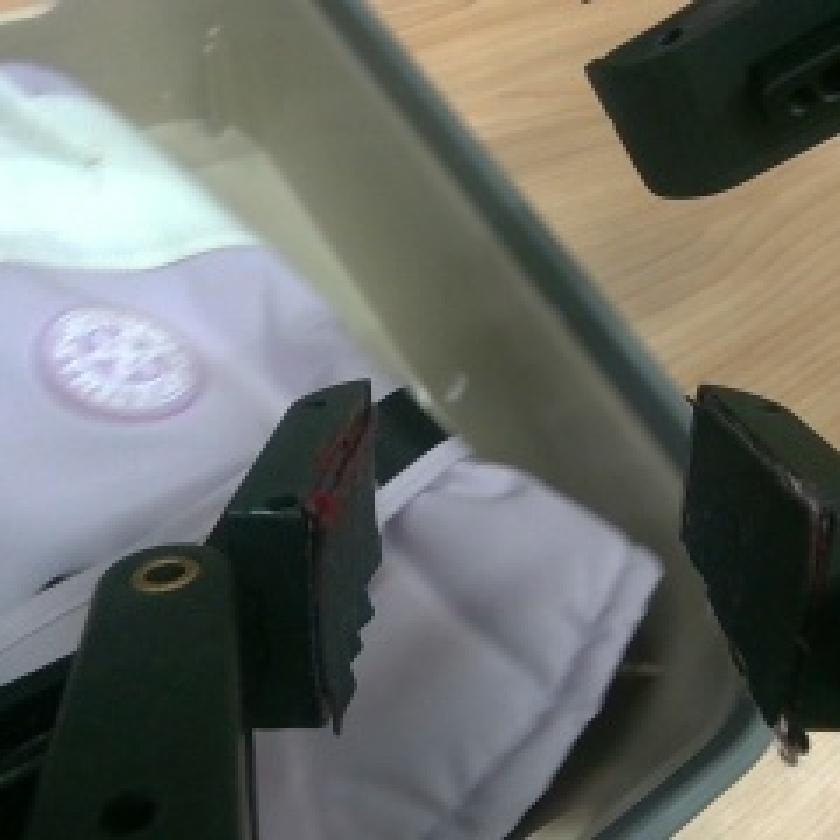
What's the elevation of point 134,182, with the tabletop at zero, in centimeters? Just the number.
6.7
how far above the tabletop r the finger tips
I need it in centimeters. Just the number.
11.2
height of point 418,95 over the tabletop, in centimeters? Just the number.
8.4
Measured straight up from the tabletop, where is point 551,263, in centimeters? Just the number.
8.3
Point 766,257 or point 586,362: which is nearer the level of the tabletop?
point 766,257
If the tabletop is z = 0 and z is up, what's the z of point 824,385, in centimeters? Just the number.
0.0
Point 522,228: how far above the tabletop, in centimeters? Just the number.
8.3
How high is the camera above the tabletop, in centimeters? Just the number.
21.1
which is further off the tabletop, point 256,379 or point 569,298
point 569,298
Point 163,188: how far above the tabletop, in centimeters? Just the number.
6.6
